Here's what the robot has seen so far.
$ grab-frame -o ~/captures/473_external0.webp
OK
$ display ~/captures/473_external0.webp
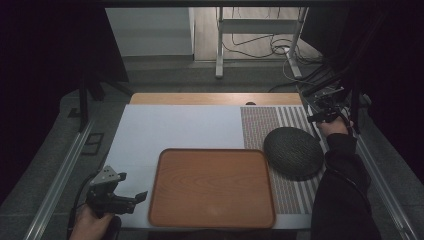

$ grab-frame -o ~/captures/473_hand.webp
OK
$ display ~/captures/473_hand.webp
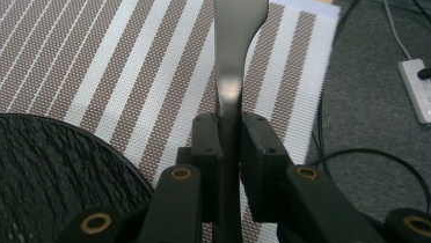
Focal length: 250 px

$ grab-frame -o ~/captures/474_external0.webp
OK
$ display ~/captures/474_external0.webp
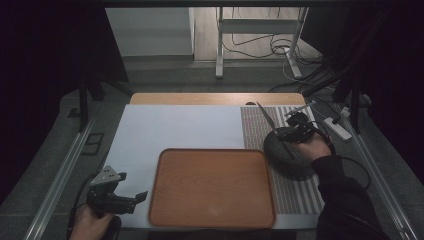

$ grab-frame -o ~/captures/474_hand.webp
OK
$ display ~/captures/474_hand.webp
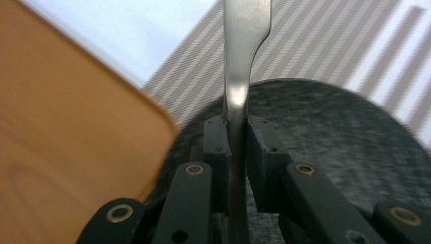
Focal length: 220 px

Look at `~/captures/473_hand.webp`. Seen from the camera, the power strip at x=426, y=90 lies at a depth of 83.0 cm.
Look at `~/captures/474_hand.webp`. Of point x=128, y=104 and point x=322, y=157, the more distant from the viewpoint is point x=128, y=104.
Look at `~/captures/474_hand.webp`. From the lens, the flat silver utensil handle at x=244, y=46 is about 9.8 cm away.
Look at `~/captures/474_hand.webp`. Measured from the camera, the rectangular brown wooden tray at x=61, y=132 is 20.0 cm away.
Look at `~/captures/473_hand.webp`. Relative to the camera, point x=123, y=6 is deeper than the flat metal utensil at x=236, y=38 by 7.9 cm.
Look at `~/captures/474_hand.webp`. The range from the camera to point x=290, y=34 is 21.4 cm.
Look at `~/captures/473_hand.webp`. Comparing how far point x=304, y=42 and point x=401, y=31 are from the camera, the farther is point x=401, y=31.
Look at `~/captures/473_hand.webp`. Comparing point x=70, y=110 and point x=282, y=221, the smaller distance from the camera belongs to point x=282, y=221.
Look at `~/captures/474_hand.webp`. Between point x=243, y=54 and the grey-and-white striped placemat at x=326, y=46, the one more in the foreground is point x=243, y=54.
